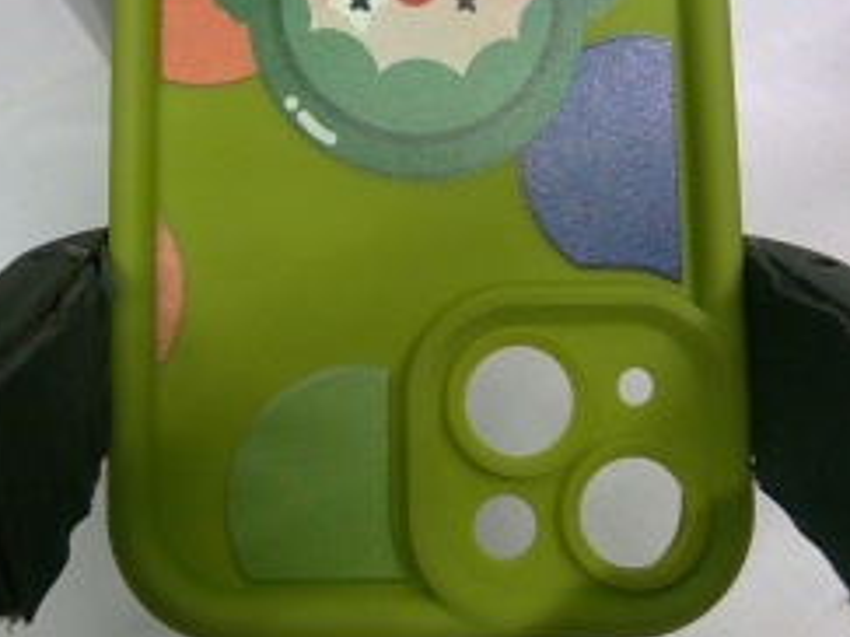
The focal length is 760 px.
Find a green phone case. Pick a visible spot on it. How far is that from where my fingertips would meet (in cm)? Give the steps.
Where the fingertips would meet: at (414, 303), depth ≈ 11.4 cm
Green phone case: at (428, 383), depth ≈ 8.1 cm
Forward = object depth - fingertip depth = 8.1 - 11.4 = -3.3 cm
Right of the fingertips ≈ -0.1 cm
Down from the fingertips ≈ 0.6 cm
Distance = √(forward² + right² + down²) = √((-3.3)² + (-0.1)² + 0.6²) = 3.4 cm
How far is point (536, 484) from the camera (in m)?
0.081
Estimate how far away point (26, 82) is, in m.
0.238
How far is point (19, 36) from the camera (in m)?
0.249
